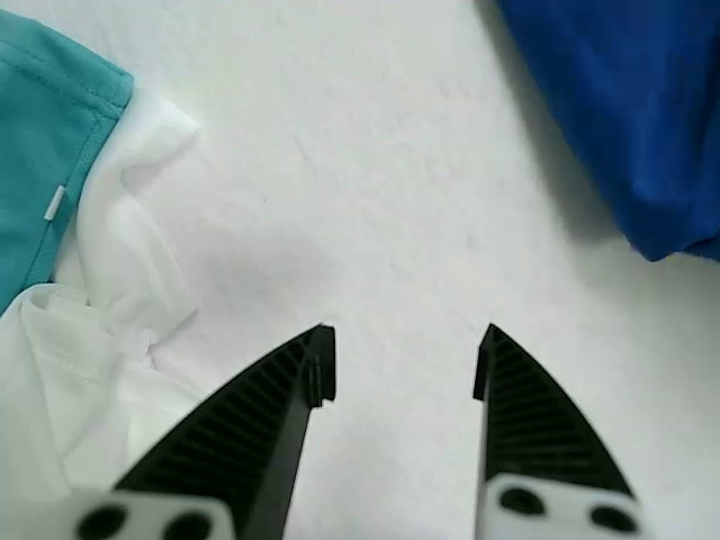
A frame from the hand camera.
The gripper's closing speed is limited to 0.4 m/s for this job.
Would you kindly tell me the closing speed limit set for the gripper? The gripper's closing speed is limited to 0.4 m/s.
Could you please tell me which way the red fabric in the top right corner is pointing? The fabric in the top right corner is actually blue rather than red, and its tip points downward.
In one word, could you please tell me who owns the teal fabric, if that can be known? Unknown
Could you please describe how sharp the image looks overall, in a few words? Slightly soft and a bit grainy.
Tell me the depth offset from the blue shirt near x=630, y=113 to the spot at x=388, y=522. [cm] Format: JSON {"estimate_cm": 4.8}
